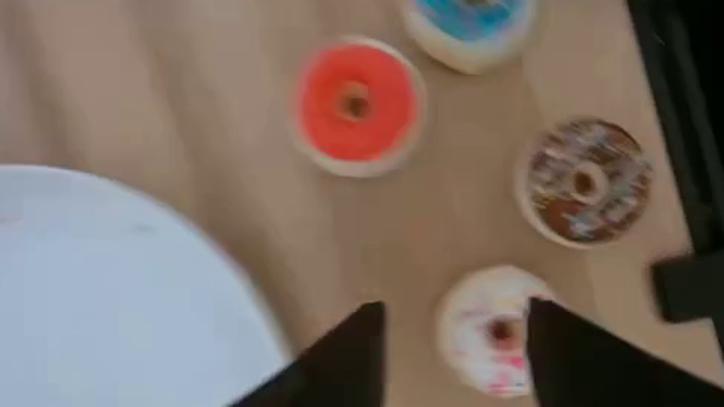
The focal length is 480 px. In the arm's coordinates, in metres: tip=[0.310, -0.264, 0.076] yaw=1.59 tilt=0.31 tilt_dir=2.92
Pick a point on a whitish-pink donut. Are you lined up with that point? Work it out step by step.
Whitish-pink donut: pixel (494, 333)
Going straight down, the gripper lands at: (417, 265)
Gap right in the picture ≈ 0.029 m
Gap up in the picture ≈ -0.025 m
Picture right, in the arm's axes = (cos(yaw), sin(yaw)) = (cos(1.59), sin(1.59)) = (-0.019, 1.000)
Picture up, in the arm's axes = (-sin(yaw), cos(yaw)) = (-1.000, -0.019)
Move = gap right · picture right + gap up · picture up = 0.029 · (-0.019, 1.000) + (-0.025) · (-1.000, -0.019) = (0.024, 0.029) m
Goal = tip + move = (0.310, -0.264) + (0.024, 0.029) = (0.334, -0.235) m
Distance to move = √(0.024² + 0.029²) = 0.038 m
Lined up (within 0.02 m)? 0.038 ≥ 0.02, so no
